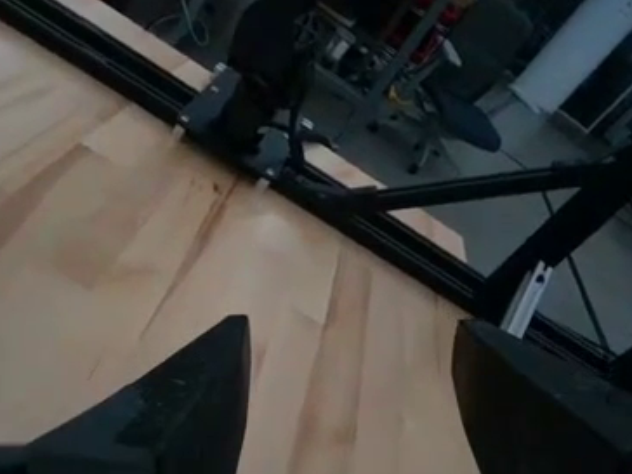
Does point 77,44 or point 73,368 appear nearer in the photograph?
point 73,368

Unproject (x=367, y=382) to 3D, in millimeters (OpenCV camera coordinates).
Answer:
(45, 129, 497)

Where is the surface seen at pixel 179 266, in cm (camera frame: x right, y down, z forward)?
(-11.5, 2.5, 47.1)

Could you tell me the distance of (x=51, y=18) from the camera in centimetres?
62.6

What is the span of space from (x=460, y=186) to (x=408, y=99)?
2.992 m

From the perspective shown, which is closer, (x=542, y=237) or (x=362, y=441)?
(x=362, y=441)

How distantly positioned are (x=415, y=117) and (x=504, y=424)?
11.705 feet

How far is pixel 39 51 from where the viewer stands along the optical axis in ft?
1.934

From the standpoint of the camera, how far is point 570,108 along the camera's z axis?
564.9 cm

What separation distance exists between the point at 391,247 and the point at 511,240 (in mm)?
3109

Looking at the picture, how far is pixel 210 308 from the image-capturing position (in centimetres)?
45.6

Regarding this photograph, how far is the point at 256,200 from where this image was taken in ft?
1.997

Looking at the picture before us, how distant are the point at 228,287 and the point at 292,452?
0.152 meters

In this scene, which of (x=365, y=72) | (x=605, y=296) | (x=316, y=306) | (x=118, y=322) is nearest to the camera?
(x=118, y=322)

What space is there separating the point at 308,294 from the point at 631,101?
599.7 cm

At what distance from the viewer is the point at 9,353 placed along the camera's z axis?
1.094 ft

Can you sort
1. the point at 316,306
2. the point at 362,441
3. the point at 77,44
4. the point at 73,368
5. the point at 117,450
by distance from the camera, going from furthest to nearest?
the point at 77,44 → the point at 316,306 → the point at 362,441 → the point at 73,368 → the point at 117,450

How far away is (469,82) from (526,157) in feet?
5.197

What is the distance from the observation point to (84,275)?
0.408 meters

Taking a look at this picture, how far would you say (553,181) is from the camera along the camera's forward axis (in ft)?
1.951

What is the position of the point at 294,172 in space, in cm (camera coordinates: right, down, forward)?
(-2.5, -7.4, 65.4)

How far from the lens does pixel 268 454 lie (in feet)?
1.265

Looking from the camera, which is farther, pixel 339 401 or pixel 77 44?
pixel 77 44
